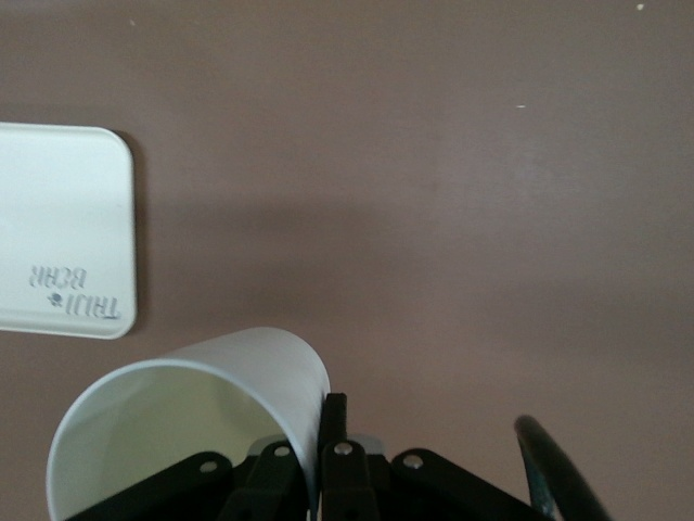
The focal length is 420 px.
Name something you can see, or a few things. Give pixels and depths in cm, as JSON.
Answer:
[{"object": "cup", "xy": [196, 413], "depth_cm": 17.5}]

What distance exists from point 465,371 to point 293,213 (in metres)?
0.239

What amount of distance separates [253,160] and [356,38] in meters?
0.151

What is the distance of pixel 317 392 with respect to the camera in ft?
0.520

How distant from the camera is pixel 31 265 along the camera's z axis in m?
0.452

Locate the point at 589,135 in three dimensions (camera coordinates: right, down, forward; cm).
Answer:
(22.3, -11.8, 38.7)

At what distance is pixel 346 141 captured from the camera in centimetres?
40.6

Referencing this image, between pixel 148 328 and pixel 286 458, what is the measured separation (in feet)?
1.297

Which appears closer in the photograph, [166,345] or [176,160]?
[176,160]

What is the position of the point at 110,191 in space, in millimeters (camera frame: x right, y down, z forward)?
(-248, -73, 431)

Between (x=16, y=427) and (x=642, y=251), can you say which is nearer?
(x=642, y=251)

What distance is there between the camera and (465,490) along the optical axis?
0.097 m

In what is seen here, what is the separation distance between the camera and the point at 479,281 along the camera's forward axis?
16.36 inches

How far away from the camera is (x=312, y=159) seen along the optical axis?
41.1 centimetres

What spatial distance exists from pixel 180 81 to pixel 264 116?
0.295 ft

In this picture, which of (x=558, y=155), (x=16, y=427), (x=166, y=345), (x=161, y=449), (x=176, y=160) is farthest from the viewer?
(x=16, y=427)

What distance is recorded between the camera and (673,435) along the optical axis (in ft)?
1.384

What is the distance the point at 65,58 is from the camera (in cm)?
41.5
